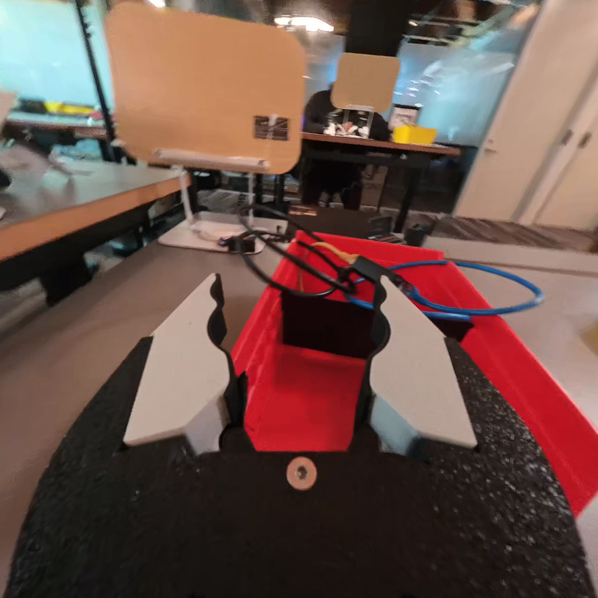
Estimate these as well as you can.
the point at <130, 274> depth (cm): 41.9
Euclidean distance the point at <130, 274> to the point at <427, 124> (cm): 417.1
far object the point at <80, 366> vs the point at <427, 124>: point at <427, 124>
